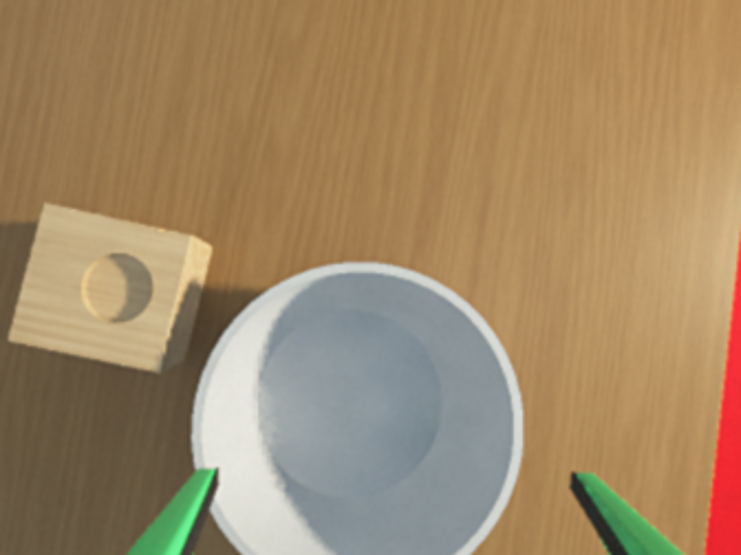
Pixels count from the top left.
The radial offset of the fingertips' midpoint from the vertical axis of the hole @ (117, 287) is 11.6 cm.
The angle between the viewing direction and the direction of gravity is 7°.
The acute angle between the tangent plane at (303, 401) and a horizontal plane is 0°.
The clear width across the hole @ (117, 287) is 3.1 cm.
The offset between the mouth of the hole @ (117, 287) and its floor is 0.6 cm.
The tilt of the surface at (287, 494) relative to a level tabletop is 59°.
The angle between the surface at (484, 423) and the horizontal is 74°.
